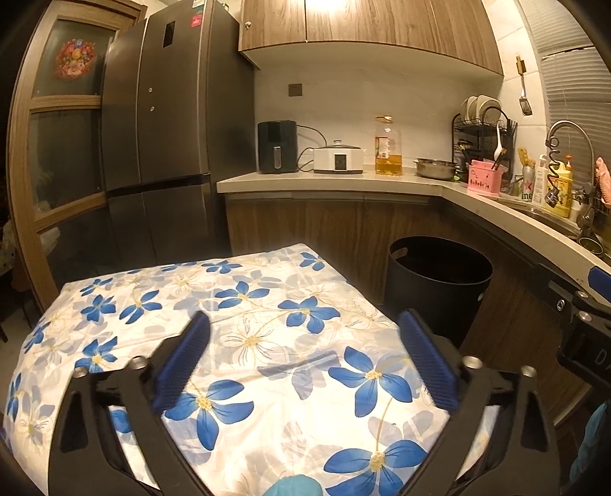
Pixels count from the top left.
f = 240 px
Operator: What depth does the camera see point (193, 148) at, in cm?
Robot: 80.6 cm
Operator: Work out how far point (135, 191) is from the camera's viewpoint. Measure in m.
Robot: 0.914 m
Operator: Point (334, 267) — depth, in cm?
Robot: 107.2 cm
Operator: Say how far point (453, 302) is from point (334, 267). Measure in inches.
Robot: 29.9 in
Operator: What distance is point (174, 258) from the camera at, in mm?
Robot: 1020 mm
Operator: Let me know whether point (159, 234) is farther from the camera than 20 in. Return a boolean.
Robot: True
